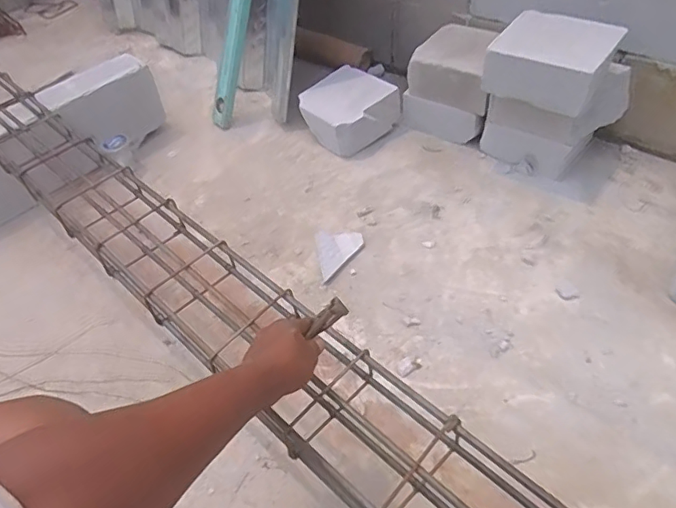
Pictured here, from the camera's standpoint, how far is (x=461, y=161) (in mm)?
1408

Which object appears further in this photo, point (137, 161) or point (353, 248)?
point (137, 161)

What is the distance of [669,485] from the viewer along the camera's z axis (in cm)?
80.8

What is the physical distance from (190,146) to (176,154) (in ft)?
0.174

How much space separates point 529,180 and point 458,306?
1.476 ft

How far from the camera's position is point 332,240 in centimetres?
121.6

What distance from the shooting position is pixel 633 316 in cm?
103.9

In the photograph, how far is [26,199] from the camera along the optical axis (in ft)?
4.432

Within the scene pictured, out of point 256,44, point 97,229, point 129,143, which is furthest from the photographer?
point 256,44

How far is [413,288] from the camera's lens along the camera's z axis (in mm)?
1113

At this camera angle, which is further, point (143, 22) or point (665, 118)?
point (143, 22)

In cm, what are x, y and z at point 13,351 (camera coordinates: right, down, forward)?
(-65.0, 19.6, 106.6)

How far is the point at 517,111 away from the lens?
130.0 centimetres

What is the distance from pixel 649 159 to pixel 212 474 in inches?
49.87

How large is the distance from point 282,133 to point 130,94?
0.419 m

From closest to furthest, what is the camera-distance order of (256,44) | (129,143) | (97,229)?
1. (97,229)
2. (129,143)
3. (256,44)

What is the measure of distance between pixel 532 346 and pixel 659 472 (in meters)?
0.271

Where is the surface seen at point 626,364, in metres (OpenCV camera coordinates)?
(0.524, 0.201, 0.967)

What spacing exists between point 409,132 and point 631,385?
2.804ft

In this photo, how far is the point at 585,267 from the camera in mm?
1127

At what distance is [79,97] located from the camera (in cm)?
137.7

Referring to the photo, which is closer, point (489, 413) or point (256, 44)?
point (489, 413)

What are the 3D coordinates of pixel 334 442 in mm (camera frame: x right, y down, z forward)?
(-5, 315, 890)
